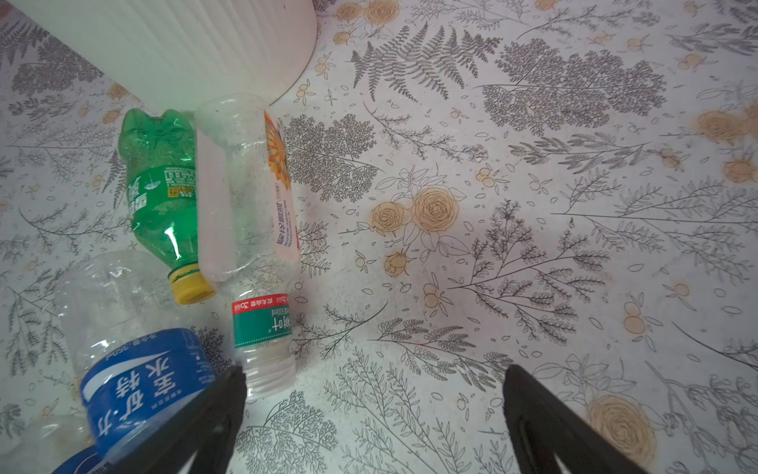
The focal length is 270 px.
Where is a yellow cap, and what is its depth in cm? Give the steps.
Location: (193, 290)
Opposite edges: (182, 266), (198, 302)
Size in pixels = √((198 - 182)² + (302 - 266)²) = 39 px
True size ≈ 2.9 cm
Distance from the camera = focal length · true size / size in pixels = 270 · 2.9 / 39 = 20.1 cm
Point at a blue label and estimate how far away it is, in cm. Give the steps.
Location: (156, 371)
Opposite edges: (120, 346), (158, 412)
Size in pixels = √((158 - 120)² + (412 - 346)²) = 76 px
True size ≈ 4.5 cm
Distance from the camera = focal length · true size / size in pixels = 270 · 4.5 / 76 = 16.0 cm
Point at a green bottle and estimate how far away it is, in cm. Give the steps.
Location: (156, 140)
Opposite edges: (153, 117), (176, 301)
Size in pixels = √((176 - 153)² + (301 - 117)²) = 185 px
True size ≈ 14.7 cm
Distance from the camera = focal length · true size / size in pixels = 270 · 14.7 / 185 = 21.5 cm
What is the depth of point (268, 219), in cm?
18.2
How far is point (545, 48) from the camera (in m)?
0.263
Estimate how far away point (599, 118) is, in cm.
23.3
